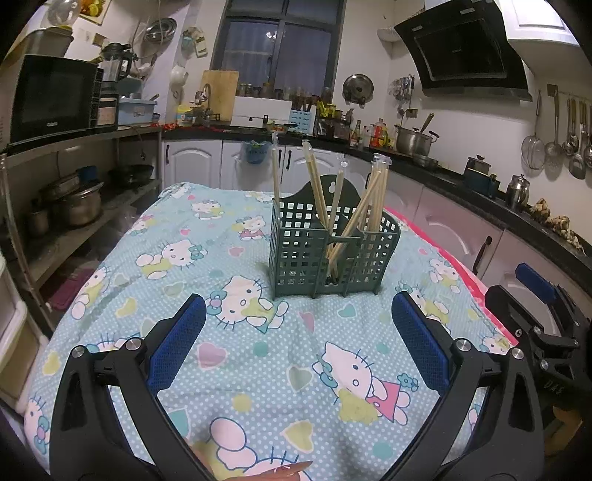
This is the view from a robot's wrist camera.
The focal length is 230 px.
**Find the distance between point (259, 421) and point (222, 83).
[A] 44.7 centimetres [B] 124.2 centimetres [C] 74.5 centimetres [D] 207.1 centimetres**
[D]

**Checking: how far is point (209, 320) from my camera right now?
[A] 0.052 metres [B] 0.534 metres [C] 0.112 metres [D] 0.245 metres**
[D]

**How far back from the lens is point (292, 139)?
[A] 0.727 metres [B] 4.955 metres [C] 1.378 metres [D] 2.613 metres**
[C]

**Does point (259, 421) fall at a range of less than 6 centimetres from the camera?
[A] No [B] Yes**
[A]

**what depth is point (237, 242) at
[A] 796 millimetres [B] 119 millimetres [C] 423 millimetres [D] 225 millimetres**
[C]

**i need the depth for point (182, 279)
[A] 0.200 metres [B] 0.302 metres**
[B]

